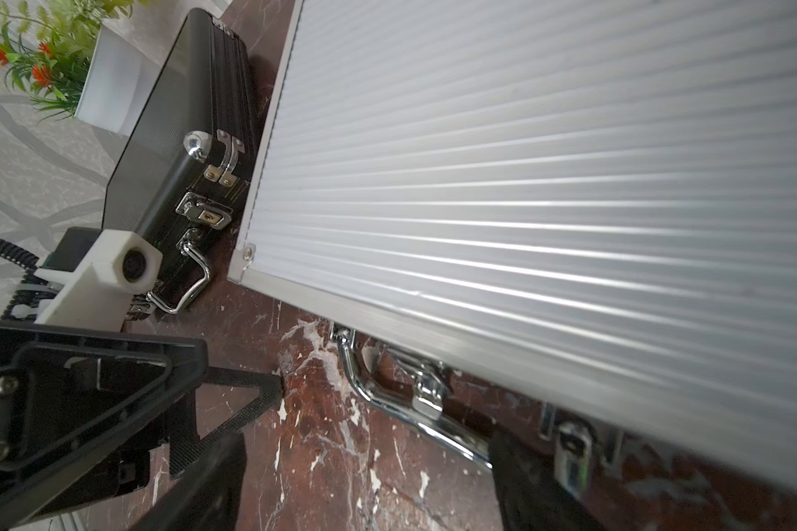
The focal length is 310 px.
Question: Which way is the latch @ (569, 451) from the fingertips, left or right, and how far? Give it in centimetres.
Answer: 7.0 cm right

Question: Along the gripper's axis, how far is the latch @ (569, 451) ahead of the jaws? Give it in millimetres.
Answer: 6 mm

